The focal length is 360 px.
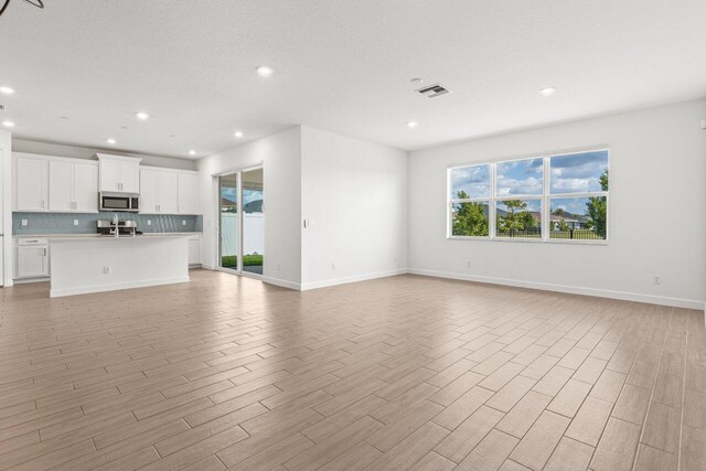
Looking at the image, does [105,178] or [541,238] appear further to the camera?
[105,178]

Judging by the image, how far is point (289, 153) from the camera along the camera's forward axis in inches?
247

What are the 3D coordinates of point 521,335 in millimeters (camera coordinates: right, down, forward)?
(1717, 1024, 3627)

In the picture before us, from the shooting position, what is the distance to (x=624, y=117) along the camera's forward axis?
208 inches

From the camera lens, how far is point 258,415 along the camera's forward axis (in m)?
2.11

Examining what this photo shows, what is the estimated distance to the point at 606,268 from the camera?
5.47m

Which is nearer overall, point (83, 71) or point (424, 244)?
point (83, 71)

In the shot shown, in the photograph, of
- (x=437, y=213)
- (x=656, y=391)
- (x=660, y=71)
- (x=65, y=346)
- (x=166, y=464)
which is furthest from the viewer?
(x=437, y=213)

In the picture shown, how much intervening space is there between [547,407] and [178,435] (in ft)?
7.13

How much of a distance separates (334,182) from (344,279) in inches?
72.6

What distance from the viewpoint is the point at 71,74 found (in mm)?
3982

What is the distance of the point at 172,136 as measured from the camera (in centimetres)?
683

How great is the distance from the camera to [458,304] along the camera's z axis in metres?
4.97

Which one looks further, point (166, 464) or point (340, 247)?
point (340, 247)

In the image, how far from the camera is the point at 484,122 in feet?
19.1

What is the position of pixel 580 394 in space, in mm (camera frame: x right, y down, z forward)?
(1528, 1066, 2385)

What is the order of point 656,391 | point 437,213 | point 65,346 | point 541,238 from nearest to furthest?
1. point 656,391
2. point 65,346
3. point 541,238
4. point 437,213

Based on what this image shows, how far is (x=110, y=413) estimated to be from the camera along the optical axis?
7.01 ft

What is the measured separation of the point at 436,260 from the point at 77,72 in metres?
6.54

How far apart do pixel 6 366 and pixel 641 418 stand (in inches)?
177

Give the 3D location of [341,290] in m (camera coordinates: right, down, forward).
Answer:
(-0.20, 0.94, 6.06)

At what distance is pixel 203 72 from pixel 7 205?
5.38 metres

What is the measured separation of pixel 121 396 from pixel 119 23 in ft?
9.66
